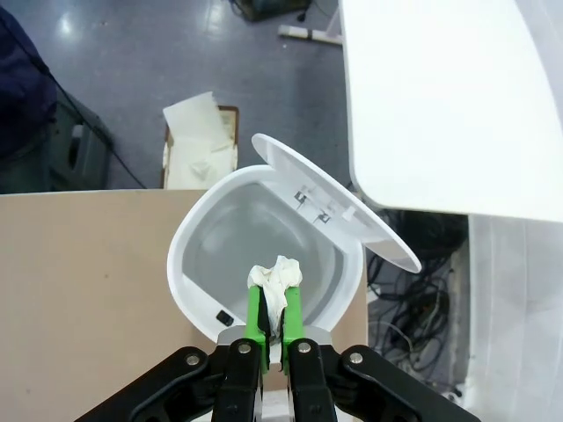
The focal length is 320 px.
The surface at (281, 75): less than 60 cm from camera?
No
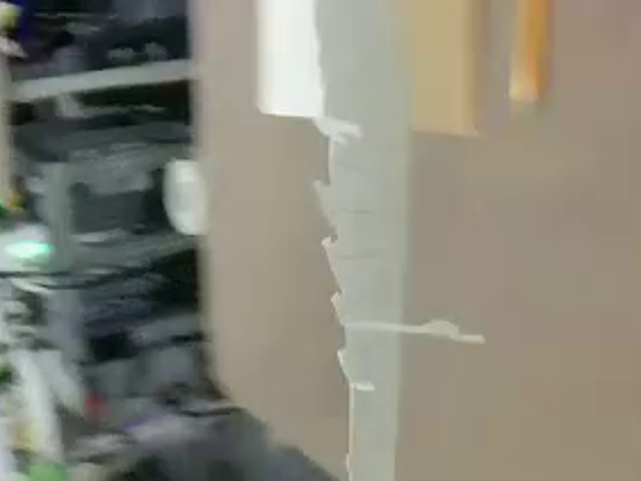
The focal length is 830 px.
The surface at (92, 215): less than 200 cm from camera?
No
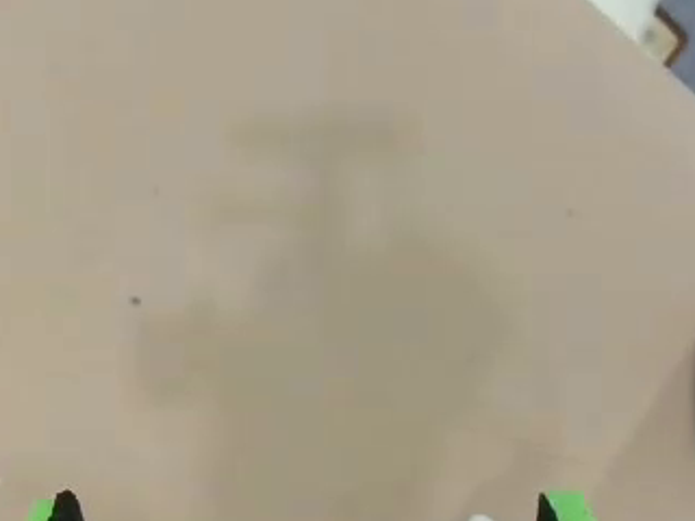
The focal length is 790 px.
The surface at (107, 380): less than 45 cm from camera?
Yes
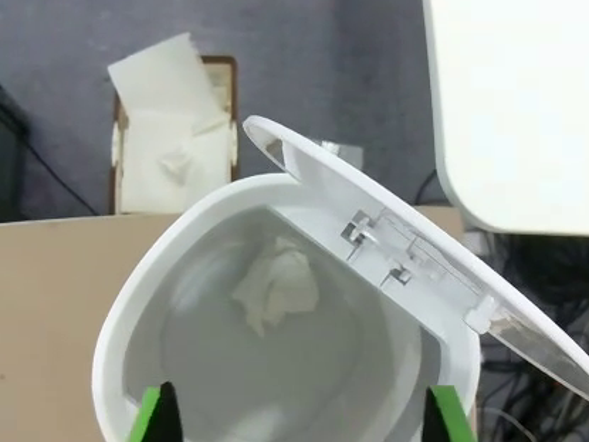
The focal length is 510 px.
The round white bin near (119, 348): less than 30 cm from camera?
Yes
